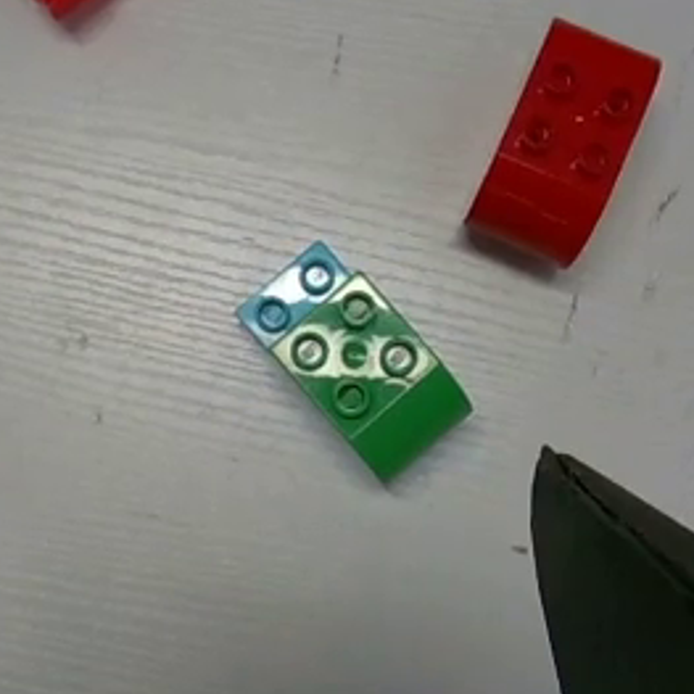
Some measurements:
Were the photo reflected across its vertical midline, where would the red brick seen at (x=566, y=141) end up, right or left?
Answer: Left.
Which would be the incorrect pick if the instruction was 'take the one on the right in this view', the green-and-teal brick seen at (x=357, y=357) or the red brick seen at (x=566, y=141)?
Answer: The green-and-teal brick.
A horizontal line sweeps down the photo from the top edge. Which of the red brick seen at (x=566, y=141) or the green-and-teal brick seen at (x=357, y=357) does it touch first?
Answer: The red brick.
